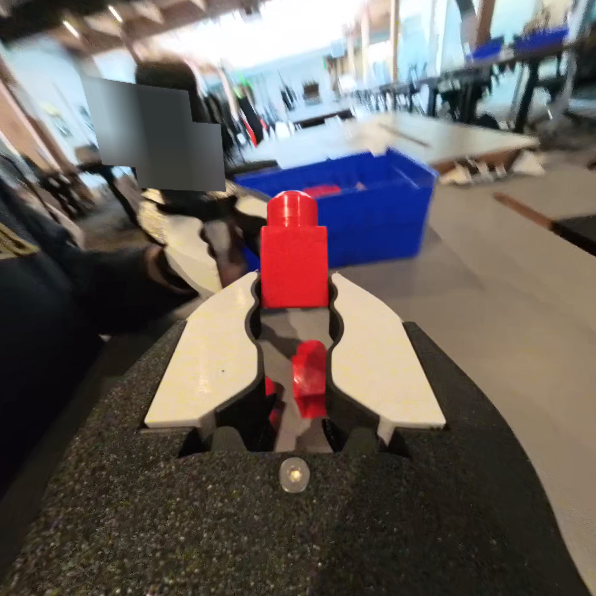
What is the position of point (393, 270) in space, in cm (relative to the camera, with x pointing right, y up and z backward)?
(12.3, 3.5, -33.6)

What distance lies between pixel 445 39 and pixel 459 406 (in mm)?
7137

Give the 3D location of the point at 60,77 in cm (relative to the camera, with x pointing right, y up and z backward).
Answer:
(-414.6, 384.3, -443.2)

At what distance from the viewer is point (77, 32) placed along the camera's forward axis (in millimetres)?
4303

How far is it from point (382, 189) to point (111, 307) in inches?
13.50

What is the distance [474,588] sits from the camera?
37 millimetres

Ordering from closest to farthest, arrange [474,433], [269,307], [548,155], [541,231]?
1. [474,433]
2. [269,307]
3. [541,231]
4. [548,155]

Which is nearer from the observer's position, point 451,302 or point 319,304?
point 319,304

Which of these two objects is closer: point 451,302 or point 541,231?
point 451,302

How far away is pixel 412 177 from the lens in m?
0.344

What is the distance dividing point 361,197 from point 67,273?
1.138 ft

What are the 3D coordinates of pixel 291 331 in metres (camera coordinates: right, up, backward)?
(-0.008, -0.037, -0.284)

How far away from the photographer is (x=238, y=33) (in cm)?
488.4

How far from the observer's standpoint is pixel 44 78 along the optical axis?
421.9 cm

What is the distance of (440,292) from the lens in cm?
28.7

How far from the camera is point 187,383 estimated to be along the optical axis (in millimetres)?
70

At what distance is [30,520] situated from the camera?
18.1 centimetres

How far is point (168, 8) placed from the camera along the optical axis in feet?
15.240

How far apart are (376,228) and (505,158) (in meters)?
0.459

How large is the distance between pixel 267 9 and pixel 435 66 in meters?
3.290

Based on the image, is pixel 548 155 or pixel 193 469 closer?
pixel 193 469

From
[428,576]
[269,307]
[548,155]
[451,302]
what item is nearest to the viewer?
[428,576]

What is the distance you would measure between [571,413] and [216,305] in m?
0.235
